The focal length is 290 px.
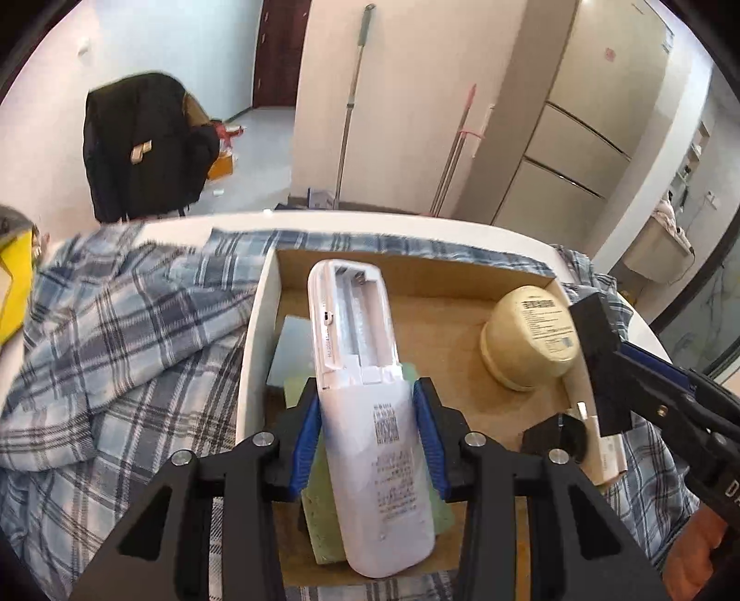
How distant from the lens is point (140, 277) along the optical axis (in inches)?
6.63

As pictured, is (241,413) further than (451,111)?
No

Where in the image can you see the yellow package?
(11, 296)

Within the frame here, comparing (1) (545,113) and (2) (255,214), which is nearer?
(2) (255,214)

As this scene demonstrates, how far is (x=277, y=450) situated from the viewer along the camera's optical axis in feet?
0.242

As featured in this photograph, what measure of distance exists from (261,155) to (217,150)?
126.4 cm

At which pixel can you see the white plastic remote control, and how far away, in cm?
(366, 402), 10.0 cm

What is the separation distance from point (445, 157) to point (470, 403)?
4.693ft

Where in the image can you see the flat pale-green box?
[318,522]

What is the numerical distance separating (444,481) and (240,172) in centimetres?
225.5

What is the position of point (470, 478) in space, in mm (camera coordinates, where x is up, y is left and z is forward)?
(-46, -28, 65)

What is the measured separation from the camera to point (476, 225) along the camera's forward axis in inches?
13.30

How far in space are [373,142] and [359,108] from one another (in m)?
0.192

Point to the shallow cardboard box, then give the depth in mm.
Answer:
(411,266), 199 mm

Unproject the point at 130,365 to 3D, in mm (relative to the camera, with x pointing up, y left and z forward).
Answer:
(-36, 162, 139)

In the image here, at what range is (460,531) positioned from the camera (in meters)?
0.122

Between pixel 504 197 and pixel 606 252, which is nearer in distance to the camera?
pixel 504 197

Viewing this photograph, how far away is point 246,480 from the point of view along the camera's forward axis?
5.8 centimetres

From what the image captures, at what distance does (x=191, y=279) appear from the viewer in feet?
0.617

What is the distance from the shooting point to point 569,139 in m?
0.722

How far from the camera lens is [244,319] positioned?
184 mm
